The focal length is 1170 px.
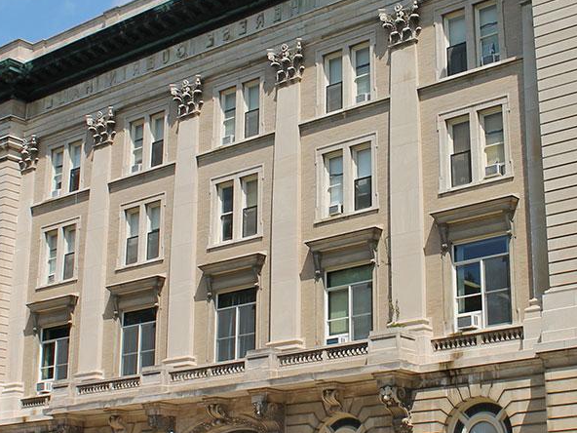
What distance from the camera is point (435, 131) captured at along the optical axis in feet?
119

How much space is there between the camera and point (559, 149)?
105 feet

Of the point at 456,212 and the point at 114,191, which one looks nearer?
the point at 456,212

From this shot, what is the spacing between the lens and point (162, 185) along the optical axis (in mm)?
44241

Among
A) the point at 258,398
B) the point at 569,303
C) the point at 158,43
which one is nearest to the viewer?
the point at 569,303

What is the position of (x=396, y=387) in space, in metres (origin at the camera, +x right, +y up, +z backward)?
(3.10, -4.91, -33.65)

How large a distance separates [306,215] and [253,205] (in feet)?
9.35

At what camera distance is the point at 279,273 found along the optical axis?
38.8m

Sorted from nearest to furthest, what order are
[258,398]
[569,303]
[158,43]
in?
[569,303], [258,398], [158,43]

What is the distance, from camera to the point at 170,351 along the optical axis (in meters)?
41.1

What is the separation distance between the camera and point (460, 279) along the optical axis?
3456cm

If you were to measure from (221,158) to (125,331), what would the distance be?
7.38m

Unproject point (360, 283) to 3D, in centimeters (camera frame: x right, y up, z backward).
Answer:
(226, -210, -3695)

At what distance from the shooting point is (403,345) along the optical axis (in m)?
33.7

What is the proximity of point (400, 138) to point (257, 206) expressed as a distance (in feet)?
21.0

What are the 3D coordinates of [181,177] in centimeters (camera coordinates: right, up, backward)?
(-391, 142, -4342)

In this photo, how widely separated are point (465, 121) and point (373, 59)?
4.54 m

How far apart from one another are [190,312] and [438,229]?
33.9ft

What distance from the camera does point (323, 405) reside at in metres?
35.8

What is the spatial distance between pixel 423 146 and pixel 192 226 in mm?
9957

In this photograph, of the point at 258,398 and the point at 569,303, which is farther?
the point at 258,398

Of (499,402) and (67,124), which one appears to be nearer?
(499,402)

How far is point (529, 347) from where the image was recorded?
31747 mm
